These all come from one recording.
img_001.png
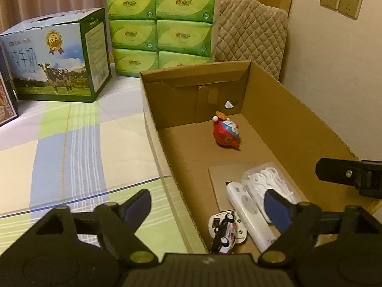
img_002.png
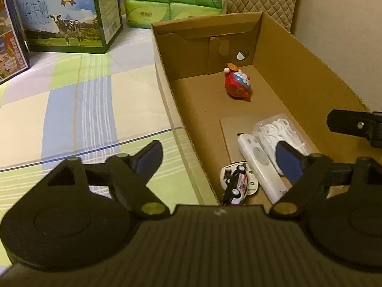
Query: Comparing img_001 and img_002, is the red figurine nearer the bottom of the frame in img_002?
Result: No.
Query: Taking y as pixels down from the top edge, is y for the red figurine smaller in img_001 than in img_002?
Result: No.
